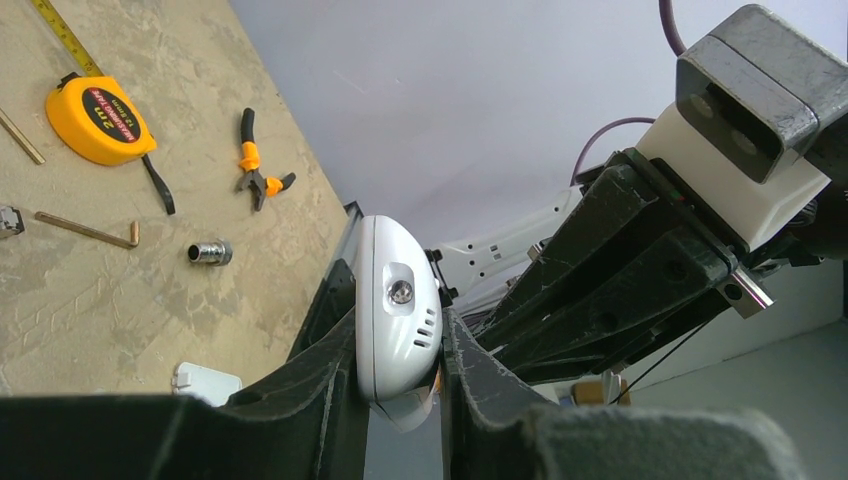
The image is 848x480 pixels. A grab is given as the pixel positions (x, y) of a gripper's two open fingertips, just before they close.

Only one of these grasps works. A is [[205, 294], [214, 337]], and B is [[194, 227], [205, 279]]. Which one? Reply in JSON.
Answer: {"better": "B", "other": "misses"}

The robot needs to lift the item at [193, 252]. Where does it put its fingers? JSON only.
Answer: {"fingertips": [[200, 232], [206, 277]]}

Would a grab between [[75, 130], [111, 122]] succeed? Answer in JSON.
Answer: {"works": false, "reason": "too_narrow"}

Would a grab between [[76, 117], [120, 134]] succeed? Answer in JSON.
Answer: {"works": false, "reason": "too_narrow"}

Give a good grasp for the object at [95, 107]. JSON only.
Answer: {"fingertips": [[37, 64], [140, 175]]}

